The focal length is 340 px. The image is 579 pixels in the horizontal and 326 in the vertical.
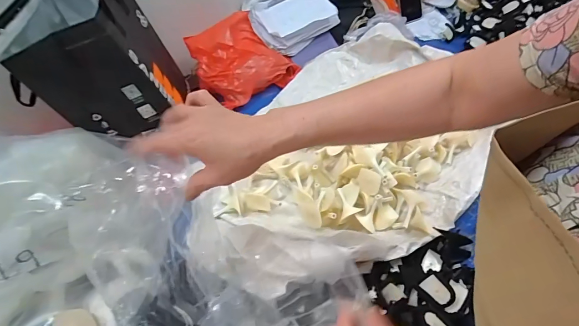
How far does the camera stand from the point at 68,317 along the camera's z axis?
0.447 m

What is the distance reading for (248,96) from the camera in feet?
2.918

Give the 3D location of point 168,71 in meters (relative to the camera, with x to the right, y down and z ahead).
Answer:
(-0.296, -0.227, 0.866)

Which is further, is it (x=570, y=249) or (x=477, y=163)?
(x=477, y=163)

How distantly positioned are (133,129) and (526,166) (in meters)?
0.687

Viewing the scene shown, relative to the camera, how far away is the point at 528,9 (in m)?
0.838

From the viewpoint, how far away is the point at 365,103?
339mm

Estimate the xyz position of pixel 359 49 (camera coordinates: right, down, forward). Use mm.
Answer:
(183, -297, 858)

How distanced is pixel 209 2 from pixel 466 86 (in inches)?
44.32

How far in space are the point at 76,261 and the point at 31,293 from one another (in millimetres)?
60

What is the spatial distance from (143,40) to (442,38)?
788 millimetres

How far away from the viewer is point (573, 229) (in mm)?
192

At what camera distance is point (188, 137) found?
13.33 inches

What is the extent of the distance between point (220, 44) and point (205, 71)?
7.8 centimetres

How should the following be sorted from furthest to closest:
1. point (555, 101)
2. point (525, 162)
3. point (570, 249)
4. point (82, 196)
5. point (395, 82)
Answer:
point (82, 196)
point (395, 82)
point (555, 101)
point (525, 162)
point (570, 249)

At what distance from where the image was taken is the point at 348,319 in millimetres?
293

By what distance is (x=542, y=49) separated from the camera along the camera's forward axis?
0.826 feet

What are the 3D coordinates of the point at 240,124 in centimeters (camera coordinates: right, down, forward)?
(-4.8, -3.9, 34.5)

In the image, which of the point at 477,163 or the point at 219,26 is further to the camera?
the point at 219,26

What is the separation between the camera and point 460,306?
0.478 m

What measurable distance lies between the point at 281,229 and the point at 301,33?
54.9cm

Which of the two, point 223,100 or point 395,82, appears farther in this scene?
point 223,100

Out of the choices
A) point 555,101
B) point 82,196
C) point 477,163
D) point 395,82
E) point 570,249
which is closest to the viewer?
point 570,249
